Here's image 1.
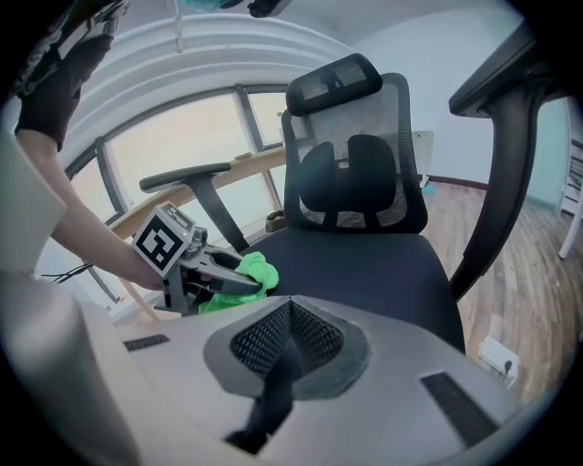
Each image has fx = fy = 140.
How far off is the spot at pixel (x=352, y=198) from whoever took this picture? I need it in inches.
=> 16.0 in, roughly.
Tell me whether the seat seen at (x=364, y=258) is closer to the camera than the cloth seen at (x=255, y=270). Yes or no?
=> No
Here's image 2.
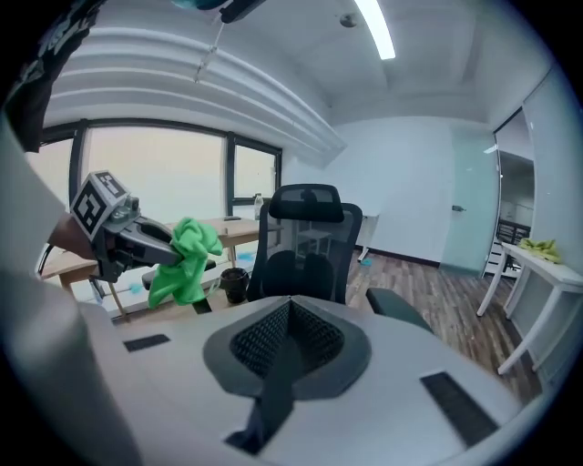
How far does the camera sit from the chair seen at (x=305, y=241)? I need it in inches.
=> It's about 24.3 in away.
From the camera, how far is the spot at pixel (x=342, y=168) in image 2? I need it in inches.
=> The depth is 99.0 in.
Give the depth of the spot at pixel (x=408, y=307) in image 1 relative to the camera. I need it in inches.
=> Roughly 5.2 in from the viewpoint.
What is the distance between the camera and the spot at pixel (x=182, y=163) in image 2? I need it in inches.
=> About 49.2 in.
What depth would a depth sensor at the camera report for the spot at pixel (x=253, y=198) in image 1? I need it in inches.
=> Close to 64.7 in.
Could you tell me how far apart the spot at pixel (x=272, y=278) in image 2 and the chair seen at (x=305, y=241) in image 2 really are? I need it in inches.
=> Approximately 9.2 in.
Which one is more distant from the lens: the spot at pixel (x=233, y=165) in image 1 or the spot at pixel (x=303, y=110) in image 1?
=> That would be the spot at pixel (x=233, y=165) in image 1.
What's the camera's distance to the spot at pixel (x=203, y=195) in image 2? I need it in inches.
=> 59.8 in or so.
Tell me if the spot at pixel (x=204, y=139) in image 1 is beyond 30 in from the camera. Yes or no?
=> Yes
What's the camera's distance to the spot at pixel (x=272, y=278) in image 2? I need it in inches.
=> Around 24.5 in.
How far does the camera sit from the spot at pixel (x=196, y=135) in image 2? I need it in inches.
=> That's 50.1 in.
